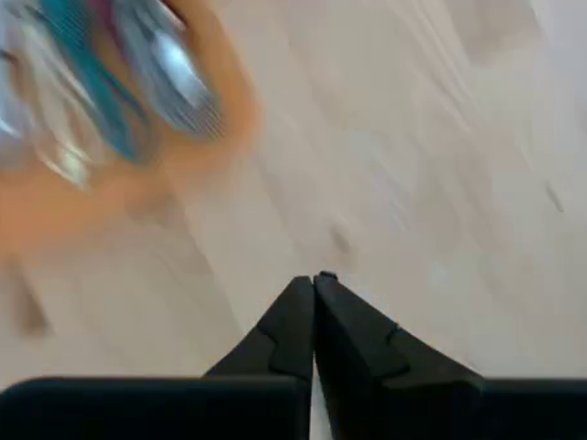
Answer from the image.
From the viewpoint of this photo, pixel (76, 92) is 220 mm away.
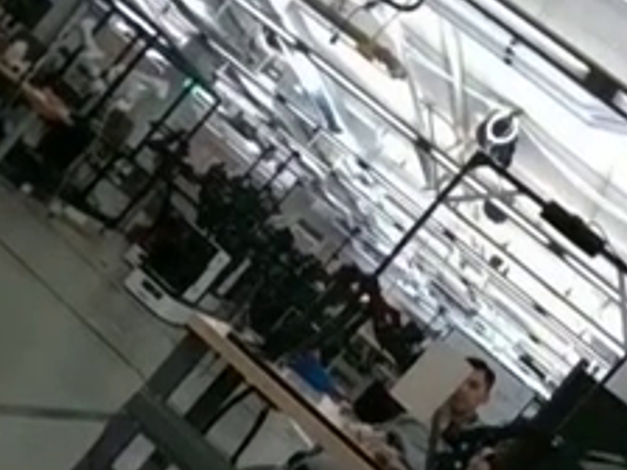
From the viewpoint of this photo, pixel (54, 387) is 4011 mm away.
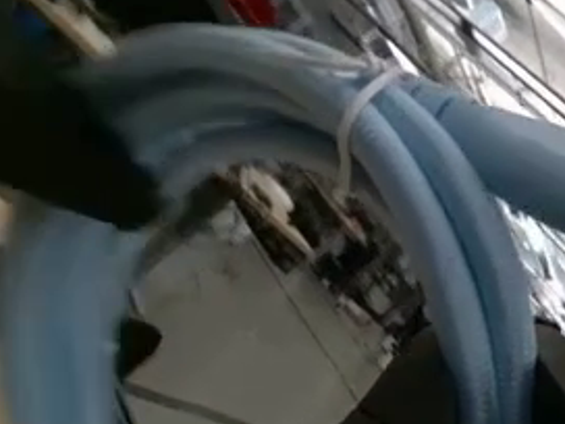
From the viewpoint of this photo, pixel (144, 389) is 2742 mm away.
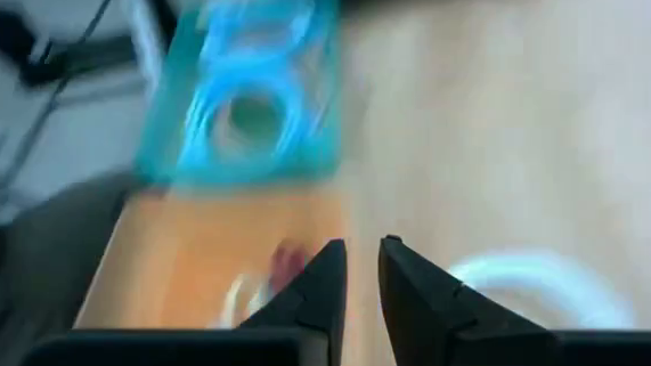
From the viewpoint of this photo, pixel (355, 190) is 319 mm away.
